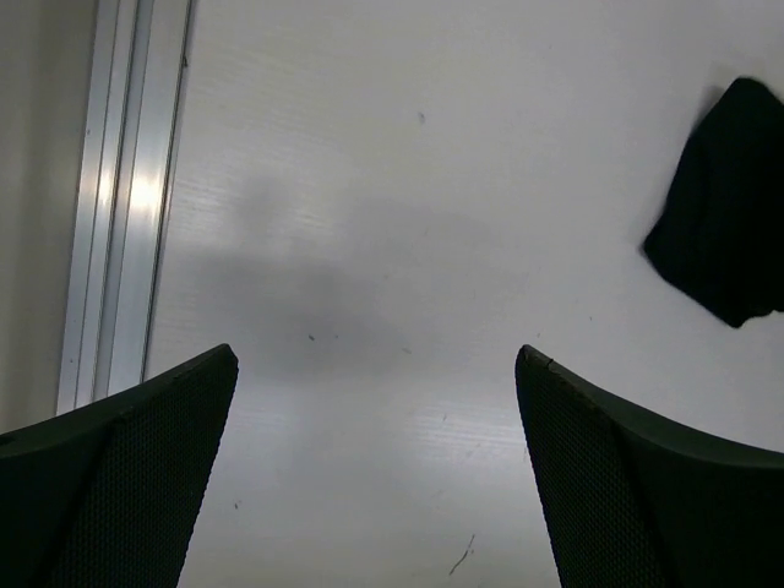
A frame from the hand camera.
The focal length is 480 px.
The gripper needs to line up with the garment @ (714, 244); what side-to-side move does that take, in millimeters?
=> Right: 286 millimeters
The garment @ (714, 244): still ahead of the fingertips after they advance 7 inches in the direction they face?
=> Yes
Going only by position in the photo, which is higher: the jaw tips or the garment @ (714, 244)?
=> The garment @ (714, 244)
